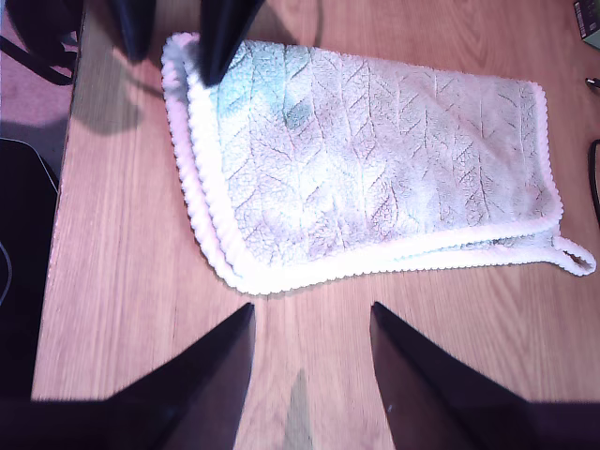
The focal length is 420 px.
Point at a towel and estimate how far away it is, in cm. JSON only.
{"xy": [330, 164], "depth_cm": 23.9}
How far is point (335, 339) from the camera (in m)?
0.222
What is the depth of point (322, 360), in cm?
21.5
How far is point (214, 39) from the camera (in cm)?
17.5
